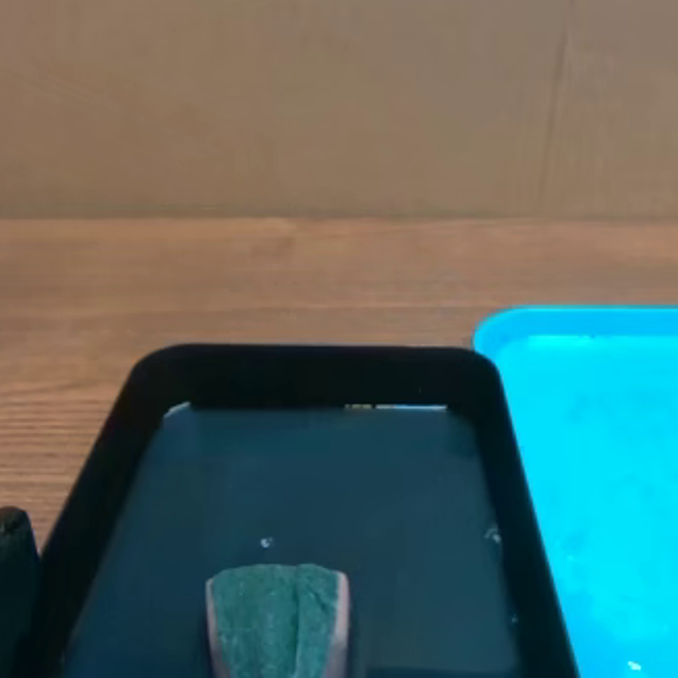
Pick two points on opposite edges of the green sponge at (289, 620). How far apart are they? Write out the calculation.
Physical span ≈ 5.0 cm
Endpoints: (208, 620), (349, 620)
Span in pixels = 349 - 208 = 141 px
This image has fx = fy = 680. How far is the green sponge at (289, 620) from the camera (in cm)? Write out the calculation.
Distance from the camera = focal length × physical span / span in pixels = 680 × 5.0 / 141 = 24.1 cm
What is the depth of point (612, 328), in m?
0.439
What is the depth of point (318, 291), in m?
0.497
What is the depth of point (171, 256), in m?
0.548
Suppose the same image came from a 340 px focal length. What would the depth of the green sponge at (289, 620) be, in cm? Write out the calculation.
Distance from the camera = focal length × physical span / span in pixels = 340 × 5.0 / 141 = 12.1 cm
